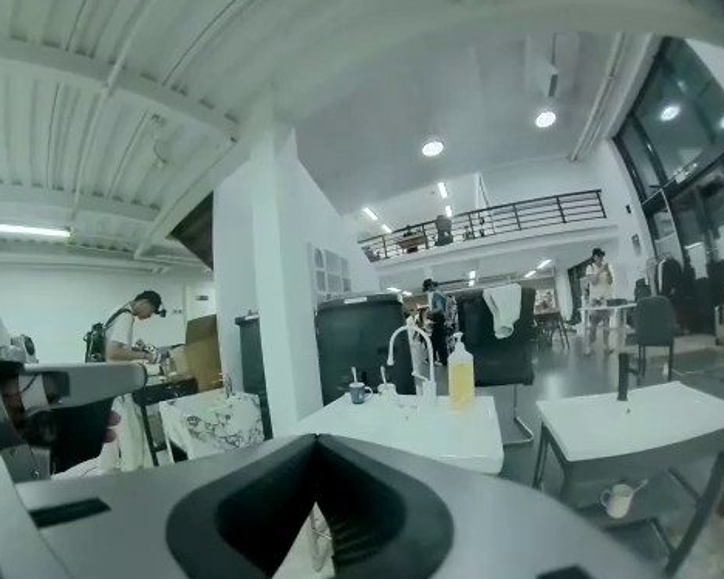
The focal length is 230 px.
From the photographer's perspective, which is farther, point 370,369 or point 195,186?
point 195,186

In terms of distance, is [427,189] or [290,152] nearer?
[290,152]

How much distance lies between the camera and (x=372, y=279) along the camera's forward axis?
470.0 centimetres

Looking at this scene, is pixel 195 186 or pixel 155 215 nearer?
pixel 195 186

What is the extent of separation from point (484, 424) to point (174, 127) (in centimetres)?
273.2

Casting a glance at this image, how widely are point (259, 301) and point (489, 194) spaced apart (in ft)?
21.695

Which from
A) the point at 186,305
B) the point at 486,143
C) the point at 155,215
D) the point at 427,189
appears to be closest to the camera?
the point at 155,215

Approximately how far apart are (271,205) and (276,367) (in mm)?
913

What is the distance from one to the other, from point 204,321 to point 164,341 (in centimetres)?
272.0

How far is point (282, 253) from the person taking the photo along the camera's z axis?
119.8cm

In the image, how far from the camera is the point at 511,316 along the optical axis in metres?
1.222

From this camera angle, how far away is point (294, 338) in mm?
1163

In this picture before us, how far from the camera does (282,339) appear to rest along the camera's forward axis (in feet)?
3.723

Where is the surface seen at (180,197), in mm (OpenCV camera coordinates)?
(-1809, -1021, 1925)

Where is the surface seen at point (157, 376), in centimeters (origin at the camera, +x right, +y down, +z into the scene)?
(-201.4, 82.4, 166.6)

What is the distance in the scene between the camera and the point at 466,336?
1.457 m

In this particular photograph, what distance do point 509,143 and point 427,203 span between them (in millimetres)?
2620

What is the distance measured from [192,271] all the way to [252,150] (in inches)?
145.83

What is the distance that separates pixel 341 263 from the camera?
3.433m

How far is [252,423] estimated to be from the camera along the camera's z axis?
3.631ft

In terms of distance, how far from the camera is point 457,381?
2.838 ft

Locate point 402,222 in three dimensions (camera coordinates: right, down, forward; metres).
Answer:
(1.197, -1.943, 6.804)

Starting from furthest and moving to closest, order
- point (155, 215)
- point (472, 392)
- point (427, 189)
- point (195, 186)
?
point (427, 189)
point (155, 215)
point (195, 186)
point (472, 392)
